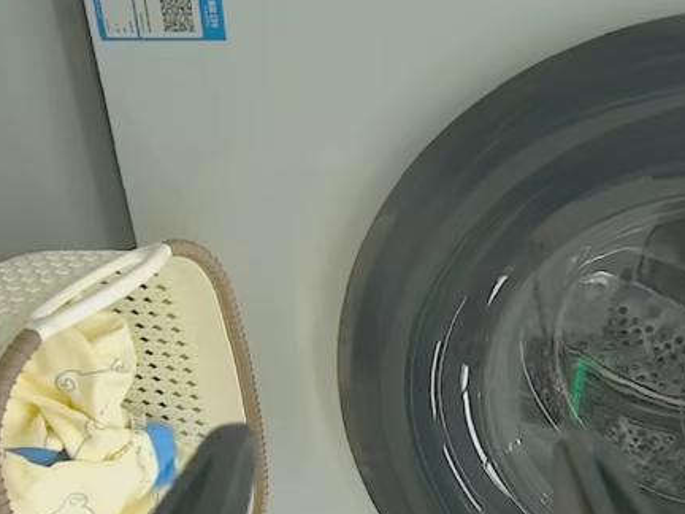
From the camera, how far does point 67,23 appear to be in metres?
0.594

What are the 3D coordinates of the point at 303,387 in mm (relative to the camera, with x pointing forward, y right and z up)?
(600, -30, -101)

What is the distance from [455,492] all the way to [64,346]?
279 millimetres

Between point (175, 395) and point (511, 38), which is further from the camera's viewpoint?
point (175, 395)

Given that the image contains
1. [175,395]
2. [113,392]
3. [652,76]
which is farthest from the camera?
[175,395]

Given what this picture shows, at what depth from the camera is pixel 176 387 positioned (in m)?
0.589

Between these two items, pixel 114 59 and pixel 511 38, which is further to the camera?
pixel 114 59

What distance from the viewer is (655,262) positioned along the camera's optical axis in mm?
496

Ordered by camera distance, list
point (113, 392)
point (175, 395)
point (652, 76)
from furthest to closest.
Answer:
point (175, 395) → point (113, 392) → point (652, 76)

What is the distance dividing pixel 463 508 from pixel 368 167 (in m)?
0.250

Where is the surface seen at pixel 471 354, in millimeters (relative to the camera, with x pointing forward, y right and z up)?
(524, 88, -67)

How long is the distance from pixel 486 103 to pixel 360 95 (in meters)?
0.089

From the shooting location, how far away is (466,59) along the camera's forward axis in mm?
458

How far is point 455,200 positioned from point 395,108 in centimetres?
7.0

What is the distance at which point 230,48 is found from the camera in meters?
0.518

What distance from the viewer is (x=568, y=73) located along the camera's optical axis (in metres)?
0.412

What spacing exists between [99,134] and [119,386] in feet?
0.733

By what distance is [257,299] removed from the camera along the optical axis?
58.4cm

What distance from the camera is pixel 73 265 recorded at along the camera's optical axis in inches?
18.21

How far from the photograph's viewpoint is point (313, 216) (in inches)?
21.26

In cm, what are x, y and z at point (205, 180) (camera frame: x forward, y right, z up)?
(56.4, -9.5, 5.2)

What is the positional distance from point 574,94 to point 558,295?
0.162m
